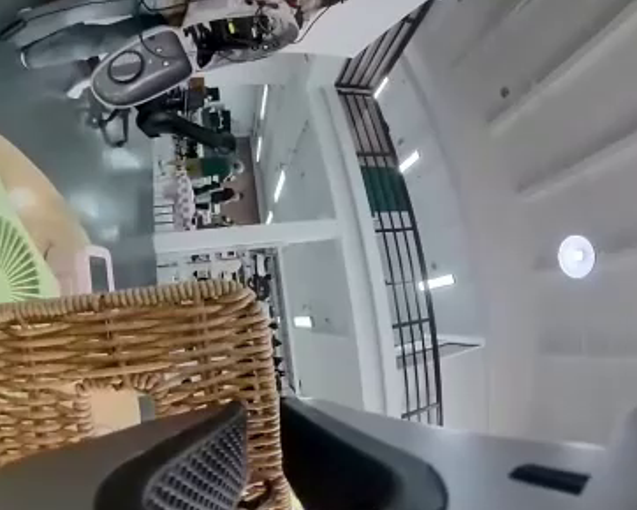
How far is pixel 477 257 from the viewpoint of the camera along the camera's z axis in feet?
14.329

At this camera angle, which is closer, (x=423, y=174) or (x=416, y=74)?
(x=416, y=74)

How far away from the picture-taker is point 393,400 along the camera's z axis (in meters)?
3.101

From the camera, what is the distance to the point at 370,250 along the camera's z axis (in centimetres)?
347.2

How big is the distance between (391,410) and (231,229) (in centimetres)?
298.0

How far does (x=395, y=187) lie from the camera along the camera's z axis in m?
4.130

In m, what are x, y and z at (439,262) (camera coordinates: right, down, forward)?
(2.722, 0.167, 5.972)

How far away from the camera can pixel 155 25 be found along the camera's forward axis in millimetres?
741

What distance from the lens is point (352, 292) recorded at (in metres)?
3.340

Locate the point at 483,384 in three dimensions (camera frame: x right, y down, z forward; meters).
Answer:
(2.897, 2.142, 4.114)

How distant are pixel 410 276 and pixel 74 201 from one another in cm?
414.1

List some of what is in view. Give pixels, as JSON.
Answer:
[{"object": "wicker lid", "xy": [131, 347]}]

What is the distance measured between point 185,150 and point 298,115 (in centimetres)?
335.6

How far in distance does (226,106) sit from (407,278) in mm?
6637

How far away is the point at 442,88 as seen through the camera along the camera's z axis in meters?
5.029

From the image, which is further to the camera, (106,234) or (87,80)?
(106,234)

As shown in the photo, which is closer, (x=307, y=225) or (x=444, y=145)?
(x=307, y=225)

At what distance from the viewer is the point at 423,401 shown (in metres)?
3.589
